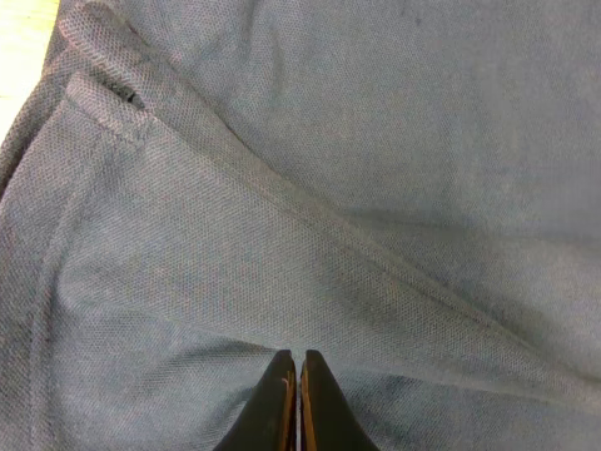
Estimate how far from the lens pixel (46, 97) is. Answer: 5.1 inches
When you look at this photo, can you tell me which of the two, pixel (35, 247) or pixel (326, 153), is positioned farther away from the camera that took it? Answer: Pixel (326, 153)
Give me the range from the camera to pixel (233, 83). Answer: 6.3 inches
How far off is pixel (262, 340) from whoever took this picture? Answer: 5.9 inches
Compare the depth of pixel (565, 298) and pixel (128, 177). Which is farther? Answer: Pixel (565, 298)
How much distance lies between pixel (233, 83) and pixel (35, 247), point to point? Answer: 3.6 inches
